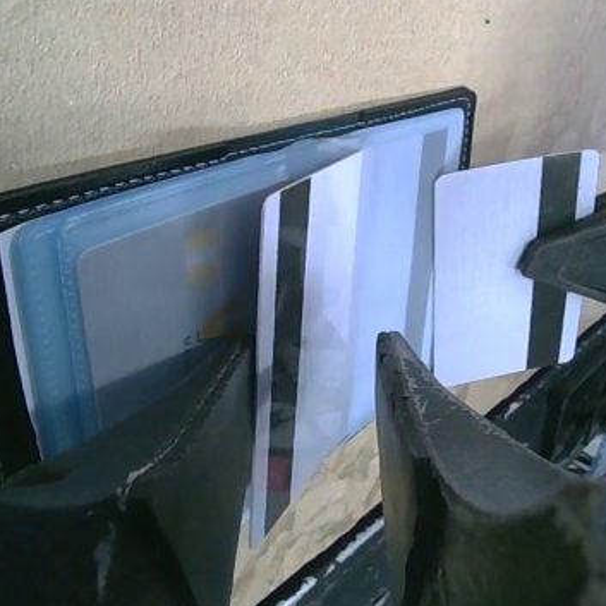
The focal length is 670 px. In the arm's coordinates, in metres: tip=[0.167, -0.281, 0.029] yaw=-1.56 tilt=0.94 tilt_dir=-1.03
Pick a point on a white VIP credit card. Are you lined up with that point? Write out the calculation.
White VIP credit card: pixel (502, 323)
Spot straight below the gripper: (287, 332)
Error right in the image ~ 0.093 m
Error up in the image ~ -0.036 m
Image right, in the arm's axes = (cos(yaw), sin(yaw)) = (cos(-1.56), sin(-1.56)) = (0.011, -1.000)
Image up, in the arm's axes = (-sin(yaw), cos(yaw)) = (1.000, 0.011)
Move = error right * image right + error up * image up = 0.093 * (0.011, -1.000) + (-0.036) * (1.000, 0.011) = (-0.035, -0.093) m
Target = tip + move = (0.167, -0.281) + (-0.035, -0.093) = (0.132, -0.374) m
Distance to move = sqrt((-0.035)**2 + (-0.093)**2) = 0.099 m
Lined up (within 0.02 m)? 0.099 >= 0.02, so no
